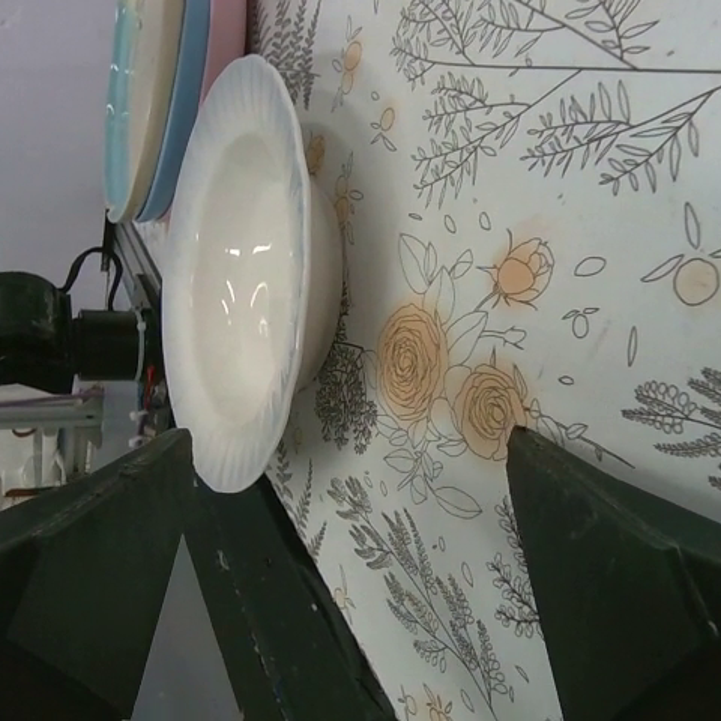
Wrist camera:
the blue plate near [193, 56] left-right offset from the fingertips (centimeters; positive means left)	8.2
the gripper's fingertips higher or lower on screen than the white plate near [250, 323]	lower
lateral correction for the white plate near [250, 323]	left
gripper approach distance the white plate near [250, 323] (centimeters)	12.8
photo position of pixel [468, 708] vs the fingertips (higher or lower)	lower
